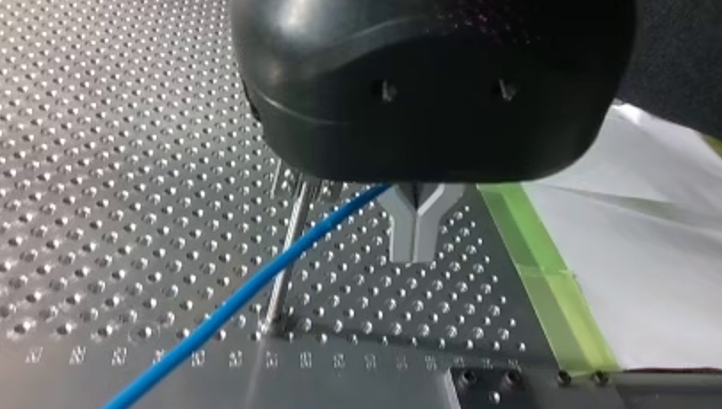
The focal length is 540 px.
How much more distant from the viewpoint is the spot at (125, 116) than the thin plain post at (278, 292)? 13.5 cm
Which is closest to the camera between the spot at (61, 125) and the spot at (59, 292)? The spot at (59, 292)
Which is at less depth: the spot at (16, 203) or the spot at (646, 329)? The spot at (16, 203)
What's the z-distance of the spot at (205, 262) from the camera? 34.9 cm
Give the depth of the spot at (15, 267) relative to the camera. 31.1 cm
What is the distance between the spot at (59, 292) and the thin plain post at (278, 292), measured point to point? 12.2 cm
